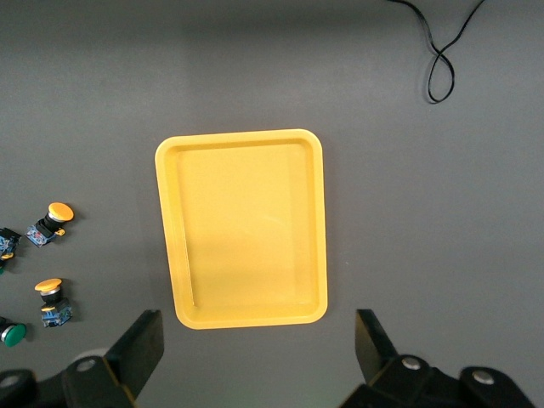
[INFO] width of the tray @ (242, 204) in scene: 26.2 centimetres
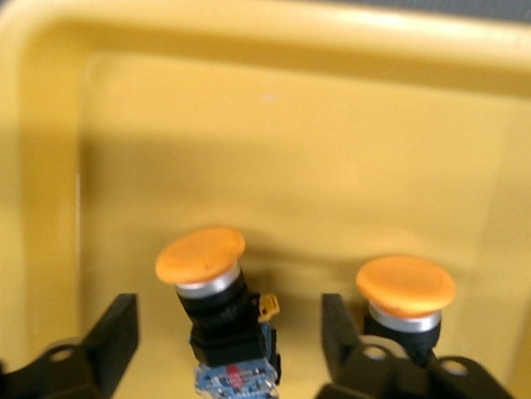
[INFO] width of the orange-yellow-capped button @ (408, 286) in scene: 3.8 centimetres
